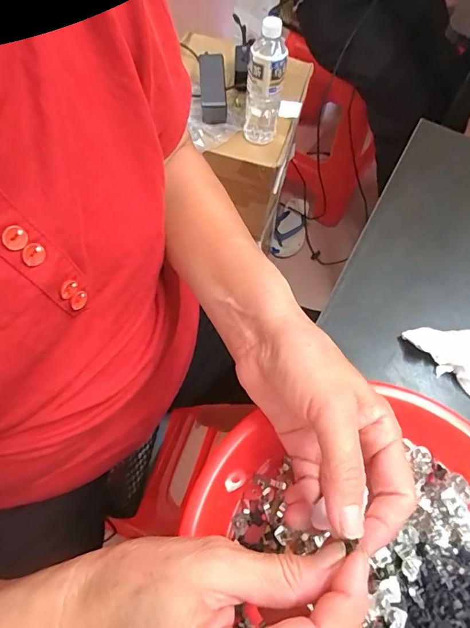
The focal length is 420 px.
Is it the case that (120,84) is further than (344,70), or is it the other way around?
(344,70)

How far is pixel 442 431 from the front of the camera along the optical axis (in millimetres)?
292

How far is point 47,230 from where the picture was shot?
234mm

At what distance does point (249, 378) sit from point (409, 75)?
88.0 cm

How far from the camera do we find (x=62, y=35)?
205 millimetres

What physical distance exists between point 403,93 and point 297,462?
0.851m

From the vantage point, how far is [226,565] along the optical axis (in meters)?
0.178

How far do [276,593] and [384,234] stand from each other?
30.7cm

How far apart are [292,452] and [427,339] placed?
0.152 m

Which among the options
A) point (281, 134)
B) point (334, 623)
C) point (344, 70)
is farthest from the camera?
point (344, 70)

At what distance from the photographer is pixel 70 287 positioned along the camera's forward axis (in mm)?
259

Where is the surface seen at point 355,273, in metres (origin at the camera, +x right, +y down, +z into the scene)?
(0.104, -0.035, 0.363)

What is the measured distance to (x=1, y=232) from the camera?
8.63 inches

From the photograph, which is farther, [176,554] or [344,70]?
[344,70]

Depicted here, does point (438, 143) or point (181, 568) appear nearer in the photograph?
point (181, 568)

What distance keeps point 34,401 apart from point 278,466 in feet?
0.561

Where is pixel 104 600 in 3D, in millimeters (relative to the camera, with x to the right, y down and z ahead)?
(-54, 118, 174)

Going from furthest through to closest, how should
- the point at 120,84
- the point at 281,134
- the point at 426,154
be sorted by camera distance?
the point at 281,134
the point at 426,154
the point at 120,84

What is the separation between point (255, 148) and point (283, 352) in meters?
0.694

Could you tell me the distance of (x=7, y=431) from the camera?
0.286m

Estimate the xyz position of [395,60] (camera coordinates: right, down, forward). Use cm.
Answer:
(33.5, -52.8, 87.9)

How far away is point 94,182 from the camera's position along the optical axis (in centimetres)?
24.7

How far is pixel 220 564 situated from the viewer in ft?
0.584
